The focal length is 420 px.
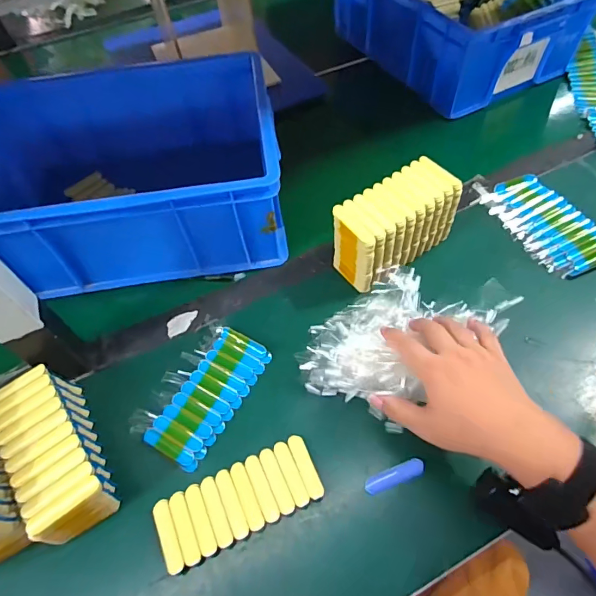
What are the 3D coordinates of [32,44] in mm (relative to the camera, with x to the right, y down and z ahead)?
(-636, -606, 1040)

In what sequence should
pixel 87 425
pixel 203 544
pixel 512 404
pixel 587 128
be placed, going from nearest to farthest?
pixel 512 404, pixel 203 544, pixel 87 425, pixel 587 128

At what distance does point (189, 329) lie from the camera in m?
0.529

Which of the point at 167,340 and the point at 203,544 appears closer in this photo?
the point at 203,544

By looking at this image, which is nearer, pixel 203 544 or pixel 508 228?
pixel 203 544

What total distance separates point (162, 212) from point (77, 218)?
3.69 inches

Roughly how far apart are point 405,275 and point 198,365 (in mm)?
263

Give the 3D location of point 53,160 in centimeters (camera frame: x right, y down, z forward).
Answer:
(-38.5, -21.6, 67.8)

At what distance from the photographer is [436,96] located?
74.8cm

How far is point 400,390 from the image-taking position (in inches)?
16.00

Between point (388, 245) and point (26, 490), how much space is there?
432mm

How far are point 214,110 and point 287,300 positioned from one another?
0.382 meters

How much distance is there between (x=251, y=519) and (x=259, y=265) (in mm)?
308

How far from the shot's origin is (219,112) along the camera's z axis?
0.721 meters

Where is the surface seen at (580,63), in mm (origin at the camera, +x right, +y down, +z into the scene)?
(544, -451, 810)

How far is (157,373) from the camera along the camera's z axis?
492 millimetres

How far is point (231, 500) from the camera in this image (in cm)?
40.3

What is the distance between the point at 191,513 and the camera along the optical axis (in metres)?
0.397

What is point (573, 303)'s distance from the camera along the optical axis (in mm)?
510

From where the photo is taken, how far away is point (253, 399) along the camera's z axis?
470mm

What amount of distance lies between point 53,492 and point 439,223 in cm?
50.4

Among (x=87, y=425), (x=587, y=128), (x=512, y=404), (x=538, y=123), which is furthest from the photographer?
(x=538, y=123)

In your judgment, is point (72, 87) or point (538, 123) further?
point (538, 123)
